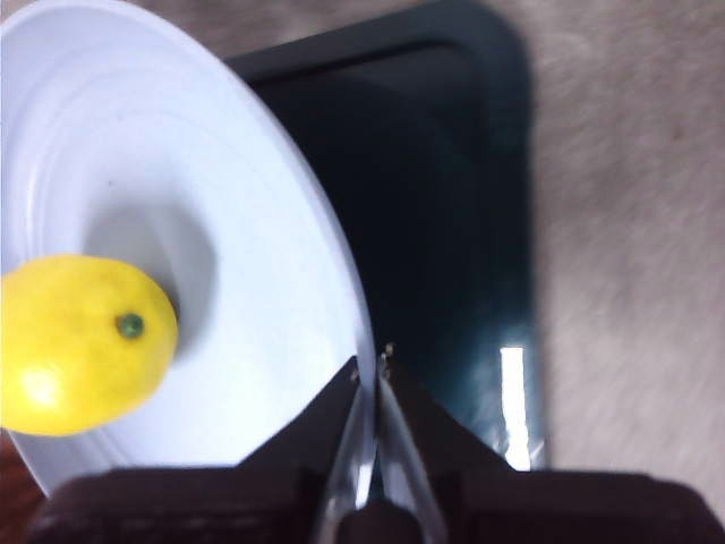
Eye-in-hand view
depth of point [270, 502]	2 inches
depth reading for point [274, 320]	6 inches
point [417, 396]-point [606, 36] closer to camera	point [417, 396]
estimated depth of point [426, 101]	6 inches
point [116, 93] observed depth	6 inches
